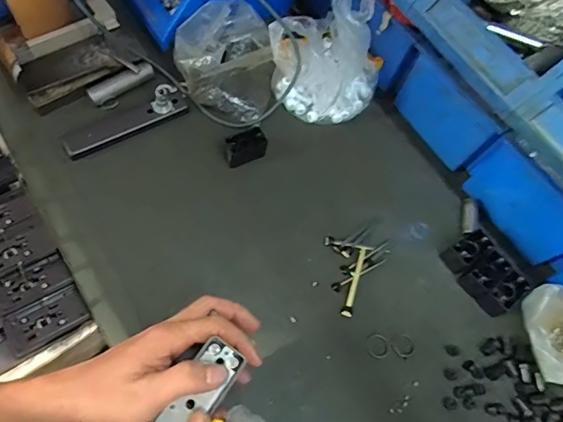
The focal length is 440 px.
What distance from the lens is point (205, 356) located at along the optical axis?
0.332 meters

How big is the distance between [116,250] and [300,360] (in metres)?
0.243

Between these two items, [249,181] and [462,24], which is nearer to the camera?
[462,24]

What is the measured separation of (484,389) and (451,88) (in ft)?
1.146

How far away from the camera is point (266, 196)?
1.859ft

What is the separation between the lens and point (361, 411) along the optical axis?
46.2 centimetres

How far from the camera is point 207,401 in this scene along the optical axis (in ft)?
1.076

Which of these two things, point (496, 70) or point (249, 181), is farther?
point (249, 181)

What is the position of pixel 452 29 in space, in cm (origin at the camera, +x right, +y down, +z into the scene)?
(17.4, -18.6, 46.4)

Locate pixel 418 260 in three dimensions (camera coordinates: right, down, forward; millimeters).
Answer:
(167, 61, 554)

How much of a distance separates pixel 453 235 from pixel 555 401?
0.207 m

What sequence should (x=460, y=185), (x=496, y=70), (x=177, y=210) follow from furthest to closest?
(x=460, y=185) > (x=177, y=210) > (x=496, y=70)

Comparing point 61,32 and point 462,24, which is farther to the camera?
point 61,32

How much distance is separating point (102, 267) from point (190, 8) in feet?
1.147

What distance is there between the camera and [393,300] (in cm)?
52.0

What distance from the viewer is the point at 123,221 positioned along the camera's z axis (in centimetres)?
51.8

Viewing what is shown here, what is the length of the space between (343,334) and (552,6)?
40.5 cm

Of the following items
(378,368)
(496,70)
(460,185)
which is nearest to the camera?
(496,70)

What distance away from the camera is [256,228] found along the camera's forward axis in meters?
0.543

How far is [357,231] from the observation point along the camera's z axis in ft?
1.819

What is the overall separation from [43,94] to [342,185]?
40.9 centimetres

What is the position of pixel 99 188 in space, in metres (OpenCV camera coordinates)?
(-0.226, -0.029, 0.528)

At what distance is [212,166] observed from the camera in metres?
0.568
